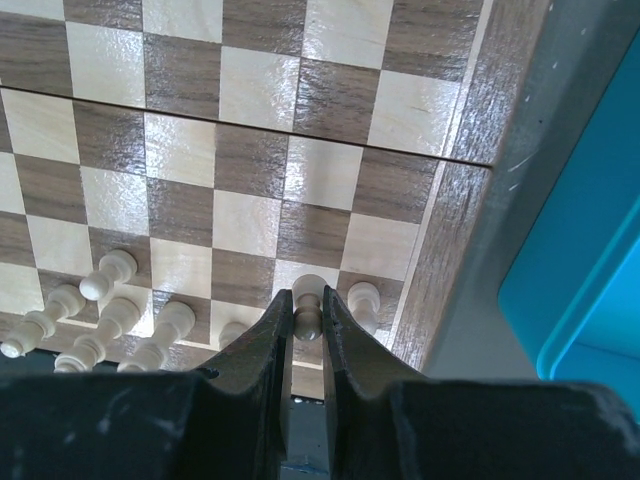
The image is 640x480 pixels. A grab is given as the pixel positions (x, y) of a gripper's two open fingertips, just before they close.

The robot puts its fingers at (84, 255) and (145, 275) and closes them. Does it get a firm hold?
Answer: Yes

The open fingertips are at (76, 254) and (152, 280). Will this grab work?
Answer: Yes

